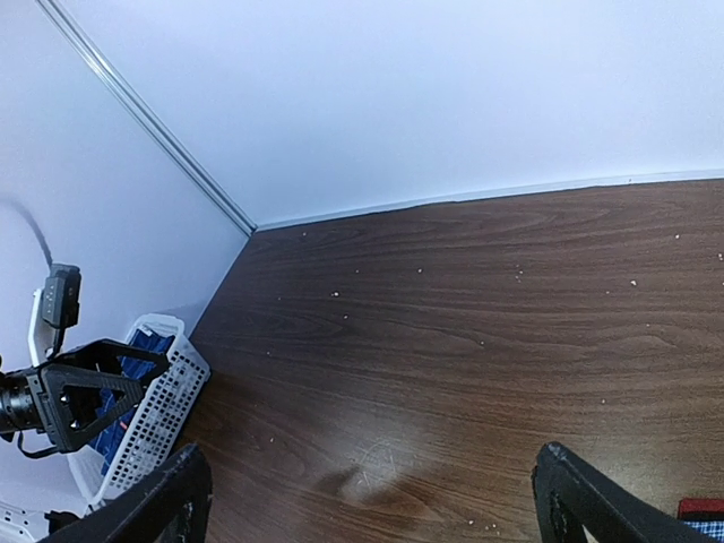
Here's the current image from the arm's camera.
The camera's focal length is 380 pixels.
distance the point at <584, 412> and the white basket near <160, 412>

22.6 in

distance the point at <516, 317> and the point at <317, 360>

10.6 in

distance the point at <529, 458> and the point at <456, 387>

4.5 in

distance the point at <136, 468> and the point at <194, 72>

26.7 in

